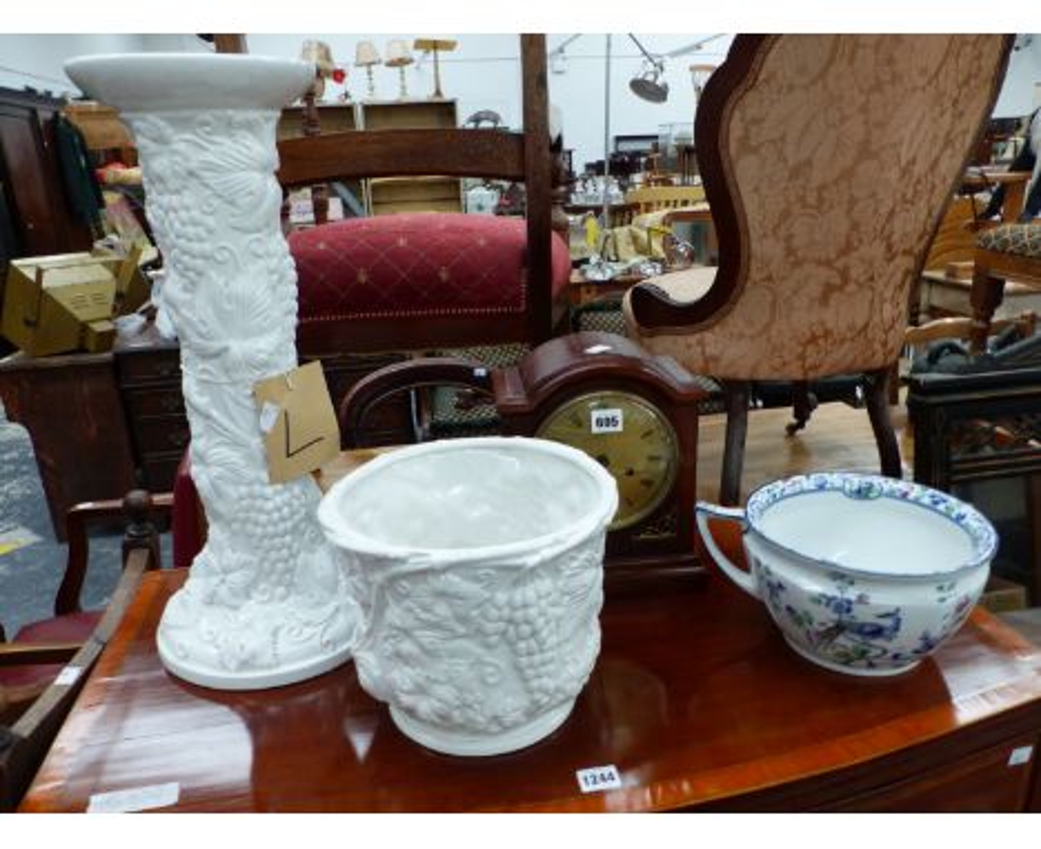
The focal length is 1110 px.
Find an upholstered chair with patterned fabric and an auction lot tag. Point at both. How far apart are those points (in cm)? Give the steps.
Upholstered chair with patterned fabric: pixel (817, 212), depth: about 183.8 cm
Auction lot tag: pixel (296, 423), depth: about 116.3 cm
Offset across the image: about 80.6 cm
Depth offset = 183.8 - 116.3 = 67.5 cm
Distance = sqrt(offset across the image^2 + depth offset^2) = sqrt(80.6^2 + 67.5^2) = 105.1 cm
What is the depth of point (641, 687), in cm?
113.8
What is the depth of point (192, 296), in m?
1.106
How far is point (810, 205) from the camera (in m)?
1.829
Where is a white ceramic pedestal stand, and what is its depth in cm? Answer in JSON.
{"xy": [223, 356], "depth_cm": 111.7}
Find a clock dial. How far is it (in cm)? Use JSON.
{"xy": [621, 447], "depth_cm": 125.2}
